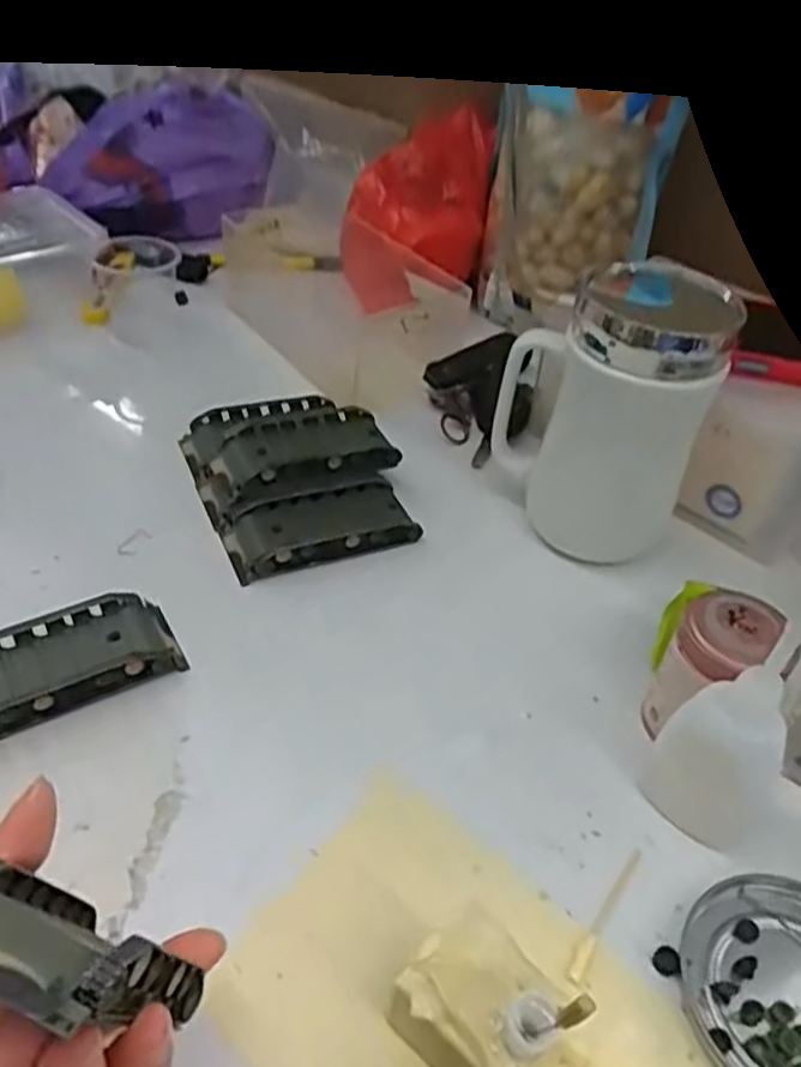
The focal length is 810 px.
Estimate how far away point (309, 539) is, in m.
0.419
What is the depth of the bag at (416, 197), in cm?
60.4
